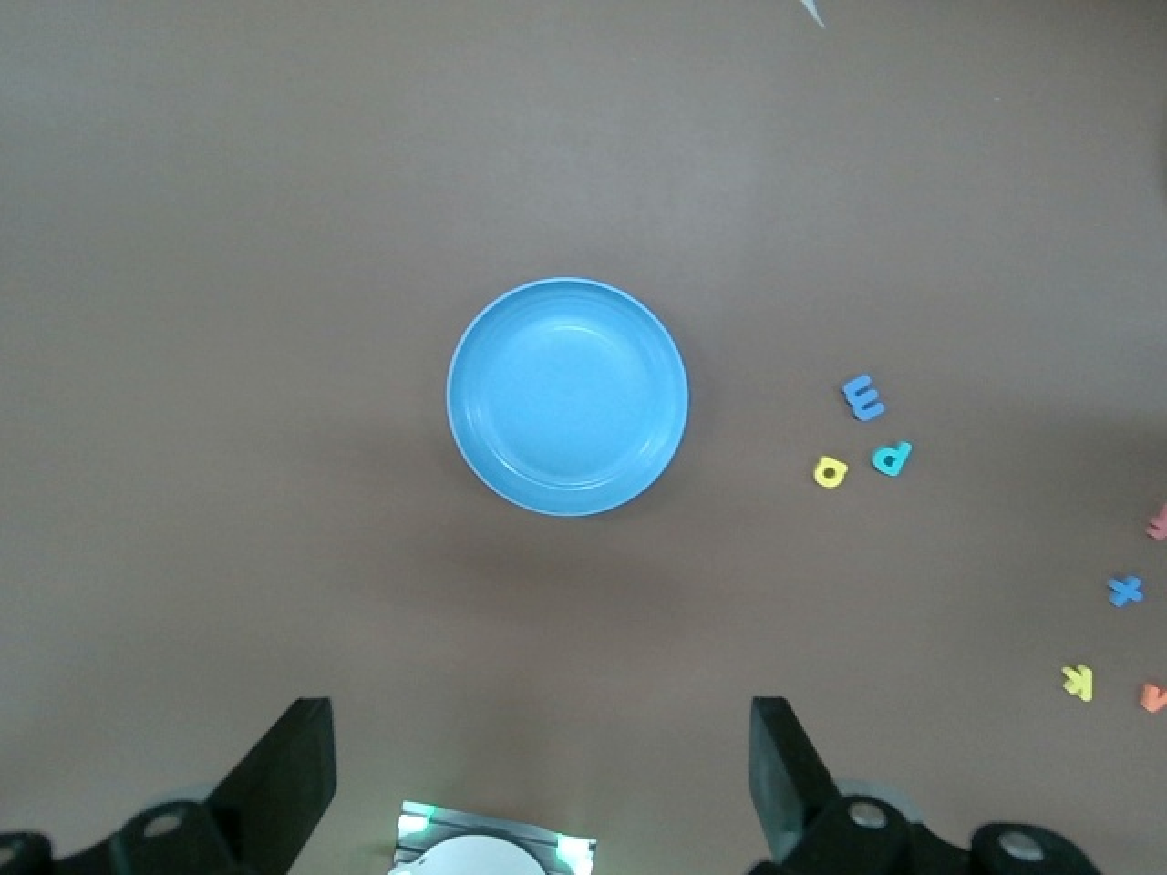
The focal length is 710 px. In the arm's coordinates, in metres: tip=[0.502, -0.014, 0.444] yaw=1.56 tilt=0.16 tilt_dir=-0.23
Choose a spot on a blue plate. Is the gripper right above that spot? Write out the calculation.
Blue plate: at (566, 391)
Going straight down, the gripper lands at: (594, 393)
Error right in the image ≈ -0.023 m
Error up in the image ≈ 0.004 m
Image right, in the arm's axes = (cos(yaw), sin(yaw)) = (cos(1.56), sin(1.56)) = (0.011, 1.000)
Image up, in the arm's axes = (-sin(yaw), cos(yaw)) = (-1.000, 0.011)
Move = error right × image right + error up × image up = -0.023 × (0.011, 1.000) + 0.004 × (-1.000, 0.011) = (-0.004, -0.023) m
Goal = tip + move = (0.502, -0.014) + (-0.004, -0.023) = (0.498, -0.037) m
Length of the move = √((-0.004)² + (-0.023)²) = 0.023 m
Lined up (within 0.02 m)? 0.023 ≥ 0.02, so no
